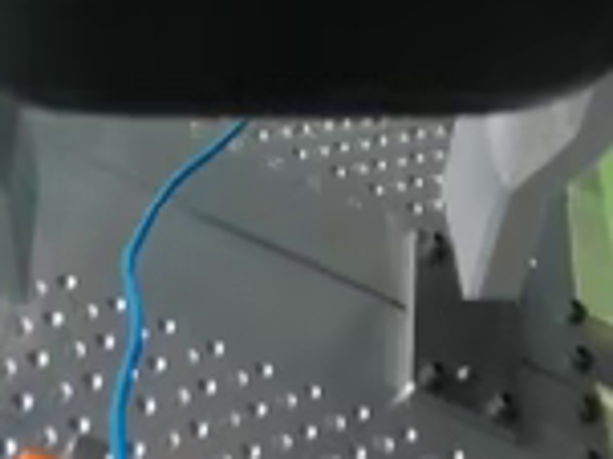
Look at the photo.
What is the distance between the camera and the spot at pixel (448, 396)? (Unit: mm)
487
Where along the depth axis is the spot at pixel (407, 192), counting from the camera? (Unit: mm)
585
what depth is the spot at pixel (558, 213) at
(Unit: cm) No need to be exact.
63
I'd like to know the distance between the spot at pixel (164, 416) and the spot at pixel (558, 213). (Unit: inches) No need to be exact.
11
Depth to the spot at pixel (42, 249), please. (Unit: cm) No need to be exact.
44
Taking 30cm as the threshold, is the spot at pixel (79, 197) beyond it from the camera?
yes
